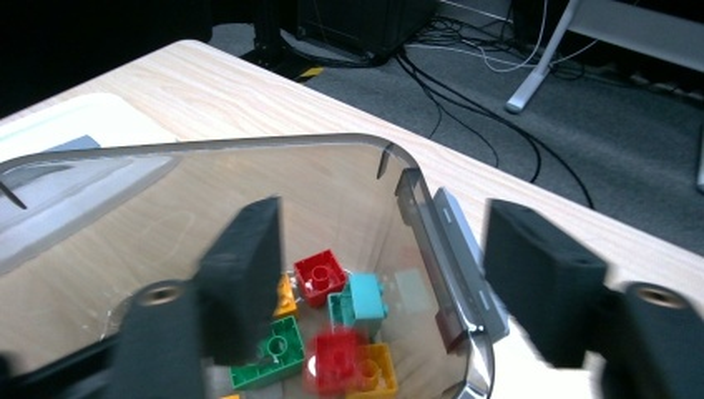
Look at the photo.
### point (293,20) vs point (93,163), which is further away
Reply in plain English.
Checking point (293,20) against point (93,163), the farther from the camera turns out to be point (293,20).

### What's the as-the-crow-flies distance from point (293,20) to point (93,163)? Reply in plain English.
Straight-line distance, point (293,20) to point (93,163): 1761 mm.

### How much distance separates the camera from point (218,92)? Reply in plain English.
By my estimate, point (218,92) is 459 mm from the camera.

